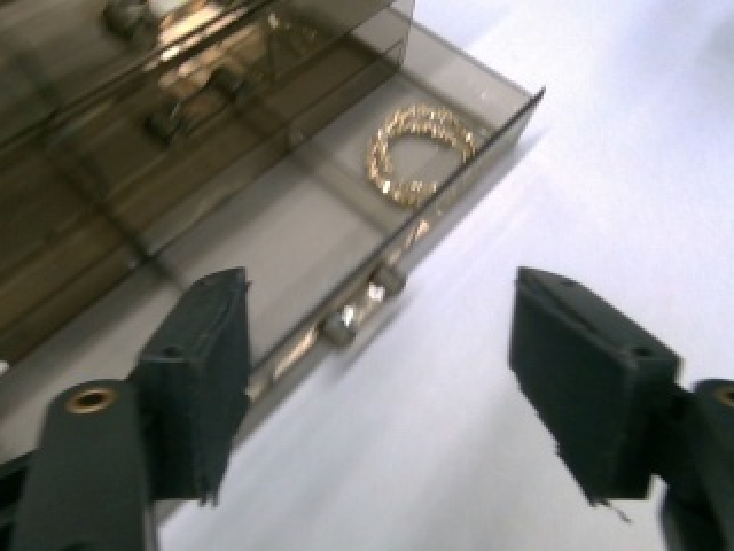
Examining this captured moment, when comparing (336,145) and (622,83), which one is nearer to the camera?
(336,145)

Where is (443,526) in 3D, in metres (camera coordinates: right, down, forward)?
(0.022, 0.074, 0.149)

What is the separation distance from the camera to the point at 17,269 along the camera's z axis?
13.7 cm

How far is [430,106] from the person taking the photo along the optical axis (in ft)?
0.753

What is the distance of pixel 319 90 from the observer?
0.211 metres

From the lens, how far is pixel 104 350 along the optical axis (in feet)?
0.528

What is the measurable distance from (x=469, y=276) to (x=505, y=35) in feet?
0.487

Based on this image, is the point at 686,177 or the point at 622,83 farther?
the point at 622,83

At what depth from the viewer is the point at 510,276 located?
0.193 meters

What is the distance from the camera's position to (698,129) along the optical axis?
9.49 inches

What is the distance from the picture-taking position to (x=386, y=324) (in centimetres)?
17.8

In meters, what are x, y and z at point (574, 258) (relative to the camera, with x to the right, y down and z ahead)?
(0.080, -0.007, 0.200)

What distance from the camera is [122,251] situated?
16.4 centimetres

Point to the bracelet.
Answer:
(423, 154)

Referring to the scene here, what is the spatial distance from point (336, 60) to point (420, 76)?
41mm

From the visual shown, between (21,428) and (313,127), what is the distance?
0.155m

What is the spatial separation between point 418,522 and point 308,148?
0.148 metres

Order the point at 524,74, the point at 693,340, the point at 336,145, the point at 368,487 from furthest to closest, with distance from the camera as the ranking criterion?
1. the point at 524,74
2. the point at 336,145
3. the point at 693,340
4. the point at 368,487
